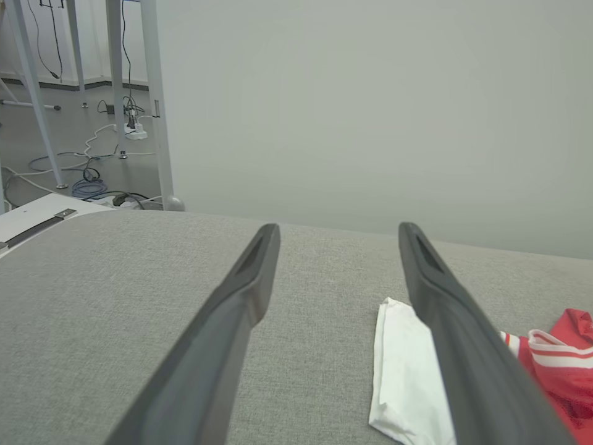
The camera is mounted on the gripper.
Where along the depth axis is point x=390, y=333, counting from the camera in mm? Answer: Point x=390, y=333 lies at roughly 265 millimeters from the camera.
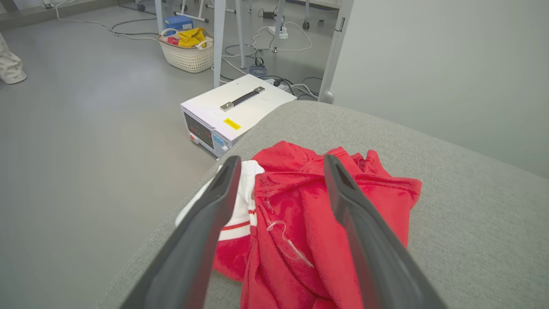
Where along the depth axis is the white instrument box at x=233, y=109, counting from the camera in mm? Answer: The white instrument box at x=233, y=109 lies at roughly 692 millimeters from the camera.
